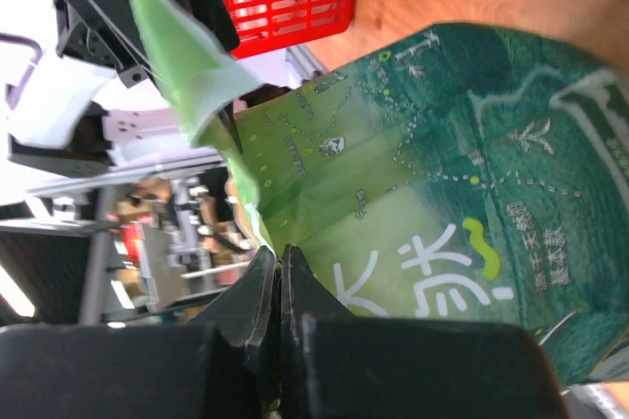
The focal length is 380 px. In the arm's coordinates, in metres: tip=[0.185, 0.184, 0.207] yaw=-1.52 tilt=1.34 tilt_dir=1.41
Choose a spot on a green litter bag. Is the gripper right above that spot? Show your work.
Green litter bag: at (450, 168)
Going straight down, the gripper lands at: (314, 240)
Offset right in the image: about 0.000 m
Offset up in the image: about 0.026 m
Image right, in the arm's axes = (cos(yaw), sin(yaw)) = (cos(-1.52), sin(-1.52)) = (0.051, -0.999)
Image up, in the arm's axes = (-sin(yaw), cos(yaw)) = (0.999, 0.051)
Move = offset right * image right + offset up * image up = 0.000 * (0.051, -0.999) + 0.026 * (0.999, 0.051) = (0.026, 0.001) m
New position = tip + move = (0.185, 0.184) + (0.026, 0.001) = (0.211, 0.185) m
Length of the move = sqrt(0.026^2 + 0.001^2) = 0.026 m
Lined up (within 0.02 m)? 0.026 >= 0.02, so no
